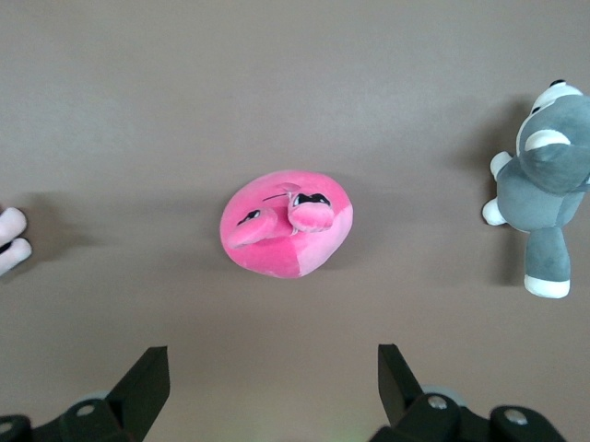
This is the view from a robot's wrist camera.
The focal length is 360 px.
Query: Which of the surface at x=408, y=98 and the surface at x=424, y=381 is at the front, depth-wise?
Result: surface at x=408, y=98
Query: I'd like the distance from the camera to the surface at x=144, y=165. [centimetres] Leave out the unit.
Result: 57.5
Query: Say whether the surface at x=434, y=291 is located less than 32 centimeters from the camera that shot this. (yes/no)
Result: no
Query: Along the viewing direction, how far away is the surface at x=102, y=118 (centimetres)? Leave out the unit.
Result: 56.4
